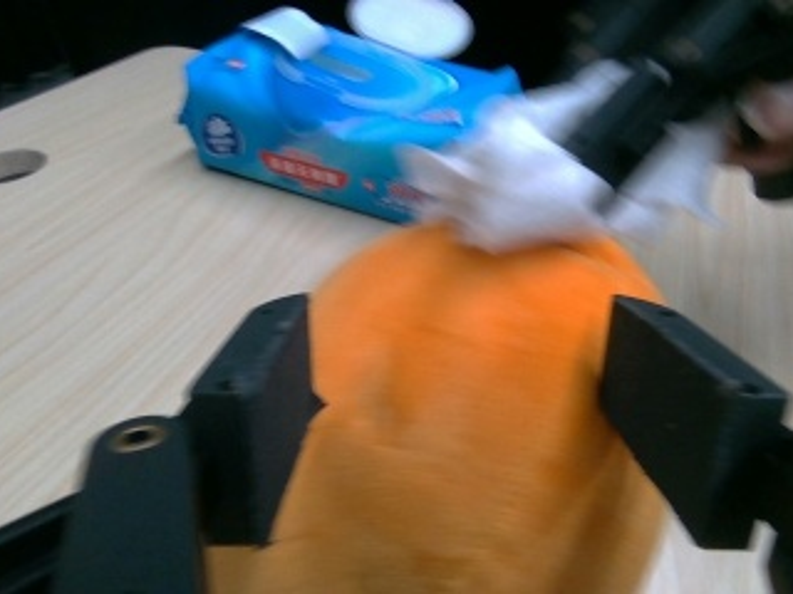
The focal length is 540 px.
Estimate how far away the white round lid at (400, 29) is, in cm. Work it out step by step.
Physical size: about 8.6 cm
Opposite edges: (355, 29), (472, 29)
Apparent size = 472 - 355 = 117 px
Distance from the camera = focal length * physical size / apparent size = 540 * 8.6 / 117 = 39.7 cm
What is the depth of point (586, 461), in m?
0.09
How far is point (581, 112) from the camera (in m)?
0.13
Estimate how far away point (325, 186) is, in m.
0.32
